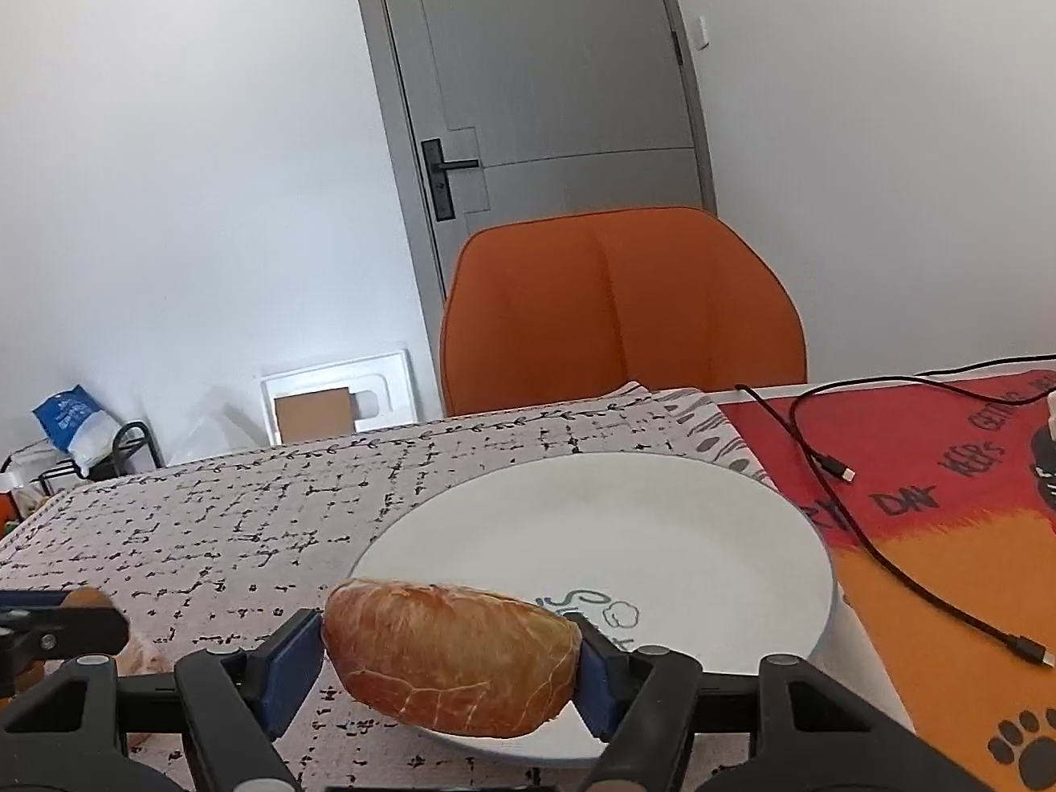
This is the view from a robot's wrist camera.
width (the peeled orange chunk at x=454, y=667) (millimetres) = 31
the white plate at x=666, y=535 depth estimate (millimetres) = 284
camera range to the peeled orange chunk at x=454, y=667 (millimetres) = 113
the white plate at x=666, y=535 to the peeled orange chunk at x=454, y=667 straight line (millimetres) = 203
